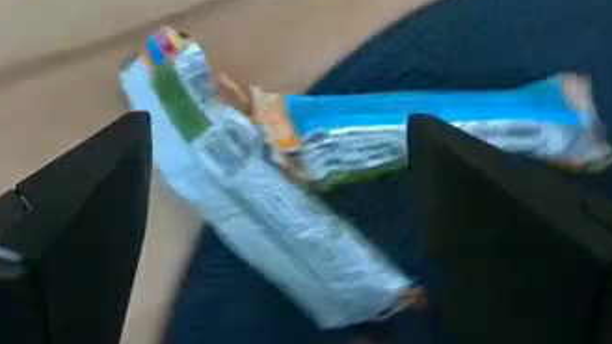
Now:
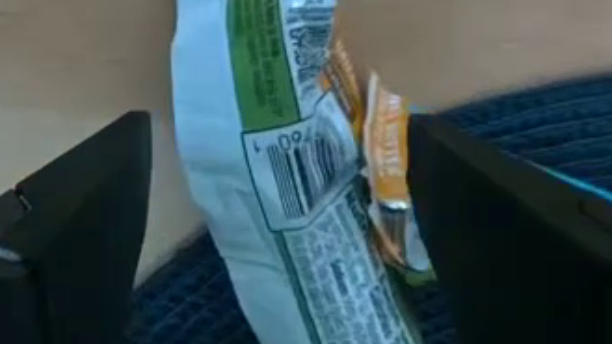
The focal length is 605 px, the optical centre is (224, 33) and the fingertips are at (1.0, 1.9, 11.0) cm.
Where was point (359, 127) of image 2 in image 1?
[255, 117]
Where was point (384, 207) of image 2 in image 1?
[284, 153]
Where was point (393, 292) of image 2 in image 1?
[315, 200]
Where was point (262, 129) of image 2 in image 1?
[196, 138]
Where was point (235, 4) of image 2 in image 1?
[155, 81]
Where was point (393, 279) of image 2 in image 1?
[312, 193]
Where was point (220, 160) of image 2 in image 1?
[183, 165]
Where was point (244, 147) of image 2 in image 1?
[192, 152]
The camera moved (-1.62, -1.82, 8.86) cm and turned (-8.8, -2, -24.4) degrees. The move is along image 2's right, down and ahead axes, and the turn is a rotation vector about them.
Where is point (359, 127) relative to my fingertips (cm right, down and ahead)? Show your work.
In image 1: (255, 117)
Lens distortion: small
With the camera's turn undone = (255, 117) rotated by (8.8, 2, 24.4) degrees = (257, 36)
Disparity in x = 257 − 359 = -102 px
Pixels from centre = 257 − 224 = 33 px
Depth = (focal length × move right − pixels from centre × move ahead) ÷ disparity = (605 × (-1.62) − 33 × 8.86) ÷ (-102) = (-980.1 − 292.38) ÷ (-102) = -1272.48 ÷ (-102) = 12.5 cm
Right of the camera = (x − centre x) × depth ÷ focal length = (359 − 224) × 12.5 ÷ 605 = 2.8 cm
Down from the camera = (y − centre y) × depth ÷ focal length = (127 − 33) × 12.5 ÷ 605 = 1.9 cm
From the fingertips = (right, down, depth) − fingertips = (2.8, 1.9, 12.5) − (1.0, 1.9, 11.0) = (1.8, 0.0, 1.5) cm
Would closing now pinch that exact spot? maybe
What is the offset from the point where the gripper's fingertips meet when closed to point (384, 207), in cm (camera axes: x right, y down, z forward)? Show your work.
In image 1: (284, 153)
Lens distortion: small
With the camera's turn undone = (284, 153) rotated by (8.8, 2, 24.4) degrees = (269, 80)
Disparity in y = 80 − 207 = -127 px
Pixels from centre = 80 − 33 = 47 px
Depth = (focal length × move down − pixels from centre × move ahead) ÷ disparity = (605 × (-1.82) − 47 × 8.86) ÷ (-127) = (-1101.1 − 416.42) ÷ (-127) = -1517.52 ÷ (-127) = 11.9 cm
Right of the camera = (x − centre x) × depth ÷ focal length = (384 − 224) × 11.9 ÷ 605 = 3.1 cm
Down from the camera = (y − centre y) × depth ÷ focal length = (207 − 33) × 11.9 ÷ 605 = 3.4 cm
From the fingertips = (right, down, depth) − fingertips = (3.1, 3.4, 11.9) − (1.0, 1.9, 11.0) = (2.1, 1.5, 0.9) cm
Would closing now pinch that exact spot? no
